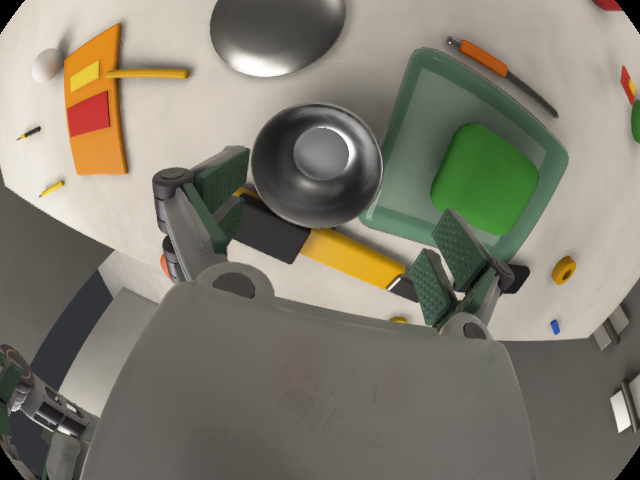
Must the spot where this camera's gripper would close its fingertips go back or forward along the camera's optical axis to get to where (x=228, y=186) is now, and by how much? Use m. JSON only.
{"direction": "back", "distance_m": 0.030}

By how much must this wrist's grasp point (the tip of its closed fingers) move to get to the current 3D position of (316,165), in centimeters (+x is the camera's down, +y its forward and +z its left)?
(-5.6, 7.9, 1.5)

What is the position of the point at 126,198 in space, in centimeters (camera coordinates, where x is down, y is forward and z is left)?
(-6.2, 25.3, 28.9)

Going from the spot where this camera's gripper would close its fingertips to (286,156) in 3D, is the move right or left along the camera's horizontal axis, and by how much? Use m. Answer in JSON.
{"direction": "left", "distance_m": 0.043}

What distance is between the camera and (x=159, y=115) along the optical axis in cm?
18.6

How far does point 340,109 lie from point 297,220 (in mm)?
95

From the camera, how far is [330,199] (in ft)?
0.688

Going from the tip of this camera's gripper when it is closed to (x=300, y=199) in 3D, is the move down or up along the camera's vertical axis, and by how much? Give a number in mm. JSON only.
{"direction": "up", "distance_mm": 23}

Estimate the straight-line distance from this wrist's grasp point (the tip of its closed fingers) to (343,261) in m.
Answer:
0.138

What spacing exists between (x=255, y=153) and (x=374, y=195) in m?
0.095

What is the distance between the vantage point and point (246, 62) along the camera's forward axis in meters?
0.150

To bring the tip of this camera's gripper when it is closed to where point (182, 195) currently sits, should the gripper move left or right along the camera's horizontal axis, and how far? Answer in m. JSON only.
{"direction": "left", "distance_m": 0.054}

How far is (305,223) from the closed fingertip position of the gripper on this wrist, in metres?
0.066

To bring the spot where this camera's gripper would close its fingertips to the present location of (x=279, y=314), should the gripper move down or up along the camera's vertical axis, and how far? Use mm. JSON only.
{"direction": "down", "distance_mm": 26}

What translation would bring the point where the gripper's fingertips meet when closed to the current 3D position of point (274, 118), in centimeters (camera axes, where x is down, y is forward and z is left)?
(-7.0, 1.2, 4.3)

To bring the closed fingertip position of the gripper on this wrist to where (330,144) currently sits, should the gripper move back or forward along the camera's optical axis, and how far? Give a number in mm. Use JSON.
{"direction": "forward", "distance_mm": 66}

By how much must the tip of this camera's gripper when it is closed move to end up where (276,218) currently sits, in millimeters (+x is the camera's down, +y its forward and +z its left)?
(-7, 86, 53)

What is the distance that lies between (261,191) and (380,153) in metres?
0.095

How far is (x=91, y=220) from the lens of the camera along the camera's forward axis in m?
0.287

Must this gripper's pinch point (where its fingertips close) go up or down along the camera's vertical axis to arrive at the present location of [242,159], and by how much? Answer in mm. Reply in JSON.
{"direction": "up", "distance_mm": 25}
